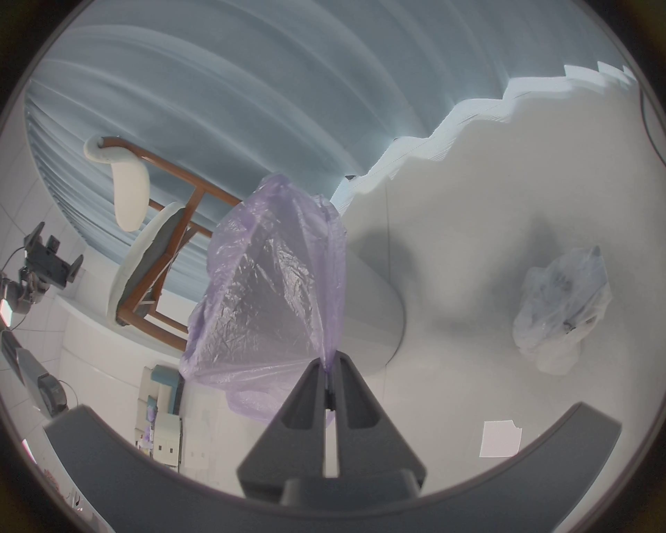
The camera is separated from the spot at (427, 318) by 23 cm.
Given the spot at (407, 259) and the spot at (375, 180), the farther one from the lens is the spot at (375, 180).
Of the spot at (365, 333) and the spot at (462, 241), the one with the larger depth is the spot at (462, 241).
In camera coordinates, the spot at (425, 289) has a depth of 25 cm.
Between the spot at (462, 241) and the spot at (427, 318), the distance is 13 cm.
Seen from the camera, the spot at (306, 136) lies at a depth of 44 cm.
